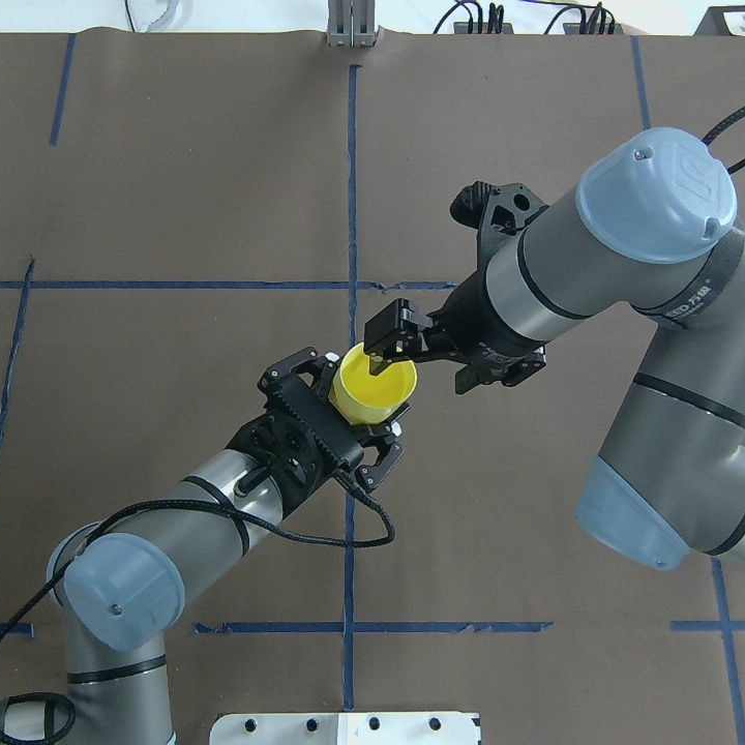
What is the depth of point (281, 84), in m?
1.01
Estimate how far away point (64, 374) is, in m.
0.85
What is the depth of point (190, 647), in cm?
74.9
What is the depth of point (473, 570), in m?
0.78
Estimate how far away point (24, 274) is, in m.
0.90
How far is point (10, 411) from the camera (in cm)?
83.4
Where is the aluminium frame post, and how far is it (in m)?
(351, 23), 0.992 m
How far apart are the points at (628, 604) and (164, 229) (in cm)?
70.4
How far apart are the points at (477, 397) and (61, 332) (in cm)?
50.2
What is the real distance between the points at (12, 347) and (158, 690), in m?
0.48
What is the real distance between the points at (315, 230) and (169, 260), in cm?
18.7
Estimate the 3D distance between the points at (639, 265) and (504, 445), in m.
0.44
